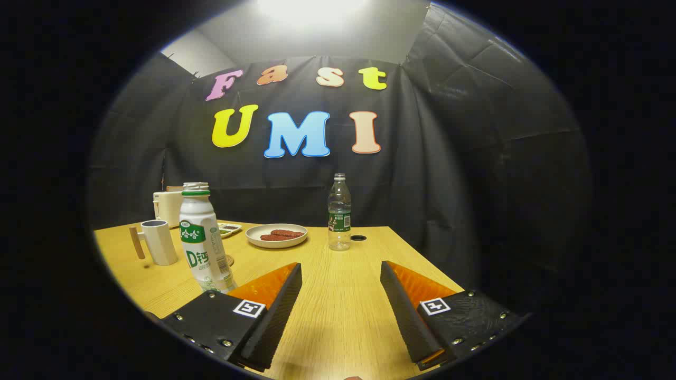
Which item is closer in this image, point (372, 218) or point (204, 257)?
point (204, 257)

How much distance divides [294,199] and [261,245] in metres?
0.439

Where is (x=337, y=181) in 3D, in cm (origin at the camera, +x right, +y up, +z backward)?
(-1.0, 4.6, -46.4)

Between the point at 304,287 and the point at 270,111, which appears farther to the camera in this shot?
the point at 270,111

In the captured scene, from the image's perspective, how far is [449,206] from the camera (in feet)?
2.379

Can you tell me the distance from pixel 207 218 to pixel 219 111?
106.9cm

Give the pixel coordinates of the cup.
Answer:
(159,241)

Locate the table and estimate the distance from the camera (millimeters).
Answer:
(338, 316), 184 millimeters

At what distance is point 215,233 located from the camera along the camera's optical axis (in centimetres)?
17.2

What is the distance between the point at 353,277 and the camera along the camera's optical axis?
0.997 feet

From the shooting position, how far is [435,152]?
2.570 ft

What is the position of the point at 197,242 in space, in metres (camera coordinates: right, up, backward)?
(-0.173, -0.063, -0.148)

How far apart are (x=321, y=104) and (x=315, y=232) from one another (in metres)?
0.780

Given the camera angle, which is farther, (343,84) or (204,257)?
(343,84)

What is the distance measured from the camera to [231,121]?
2.536ft

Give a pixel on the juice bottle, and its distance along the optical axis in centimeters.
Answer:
(203, 240), 15.3 centimeters

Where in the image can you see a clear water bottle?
[339,211]

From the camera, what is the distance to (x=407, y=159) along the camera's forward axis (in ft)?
2.909

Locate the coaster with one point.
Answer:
(229, 260)

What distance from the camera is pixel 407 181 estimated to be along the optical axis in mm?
889

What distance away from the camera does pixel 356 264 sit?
1.196ft

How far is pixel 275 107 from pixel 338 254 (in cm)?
91.8
